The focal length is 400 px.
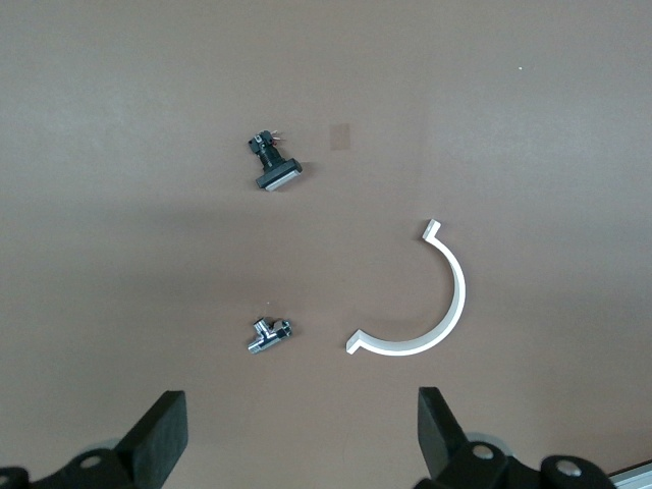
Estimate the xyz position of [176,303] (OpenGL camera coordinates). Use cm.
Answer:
(-19.9, -7.1, -51.5)

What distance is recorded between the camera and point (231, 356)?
20.67 inches

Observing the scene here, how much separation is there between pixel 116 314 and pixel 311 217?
0.957ft

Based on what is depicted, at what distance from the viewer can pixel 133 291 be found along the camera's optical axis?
1.689 feet

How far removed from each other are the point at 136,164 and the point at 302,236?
0.22 m

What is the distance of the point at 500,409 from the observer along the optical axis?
52.1 centimetres

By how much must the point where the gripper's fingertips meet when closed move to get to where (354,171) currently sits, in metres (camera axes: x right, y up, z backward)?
(0.040, 0.155, -0.308)

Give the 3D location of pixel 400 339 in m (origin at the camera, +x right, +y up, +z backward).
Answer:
(0.093, -0.117, -0.509)

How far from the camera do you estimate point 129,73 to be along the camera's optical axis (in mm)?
463

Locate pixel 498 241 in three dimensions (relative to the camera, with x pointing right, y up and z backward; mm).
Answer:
(207, 8, -480)

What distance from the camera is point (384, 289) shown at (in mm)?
498

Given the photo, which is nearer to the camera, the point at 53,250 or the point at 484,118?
the point at 484,118

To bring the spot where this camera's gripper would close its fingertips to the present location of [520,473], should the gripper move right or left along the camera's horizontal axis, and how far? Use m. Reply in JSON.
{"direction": "right", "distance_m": 0.060}

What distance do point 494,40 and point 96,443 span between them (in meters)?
0.74

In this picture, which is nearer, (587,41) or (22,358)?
(587,41)

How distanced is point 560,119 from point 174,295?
1.694 ft

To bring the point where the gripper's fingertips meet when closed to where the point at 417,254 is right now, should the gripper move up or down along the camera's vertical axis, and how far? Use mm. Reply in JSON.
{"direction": "up", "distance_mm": 56}

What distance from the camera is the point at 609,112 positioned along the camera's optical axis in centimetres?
44.6

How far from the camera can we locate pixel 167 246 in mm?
501

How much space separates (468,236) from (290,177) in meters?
0.23

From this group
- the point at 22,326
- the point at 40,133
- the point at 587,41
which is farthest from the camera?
the point at 22,326

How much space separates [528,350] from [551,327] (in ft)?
0.14

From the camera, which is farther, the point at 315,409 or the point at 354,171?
the point at 315,409

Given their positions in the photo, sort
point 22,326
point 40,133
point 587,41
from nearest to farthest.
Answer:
point 587,41 → point 40,133 → point 22,326

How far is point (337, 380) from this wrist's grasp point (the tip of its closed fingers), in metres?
0.38

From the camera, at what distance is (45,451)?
0.57 metres

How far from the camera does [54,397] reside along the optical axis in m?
0.55
